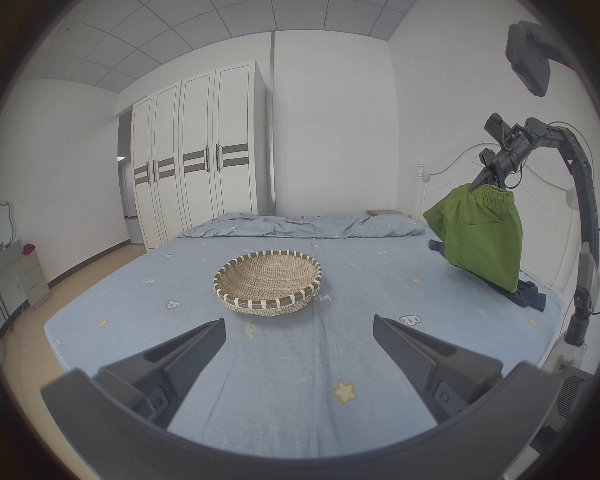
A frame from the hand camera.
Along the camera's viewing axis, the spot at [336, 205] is 191 centimeters out.
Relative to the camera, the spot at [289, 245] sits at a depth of 79 centimeters.
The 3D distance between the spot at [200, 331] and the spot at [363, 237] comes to 93 centimeters.
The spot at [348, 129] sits 162 centimeters from the camera.
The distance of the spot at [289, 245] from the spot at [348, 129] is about 168 centimeters.
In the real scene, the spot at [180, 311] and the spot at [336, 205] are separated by 184 centimeters, point to point.
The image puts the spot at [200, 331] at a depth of 7 centimeters.
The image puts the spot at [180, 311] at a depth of 34 centimeters.
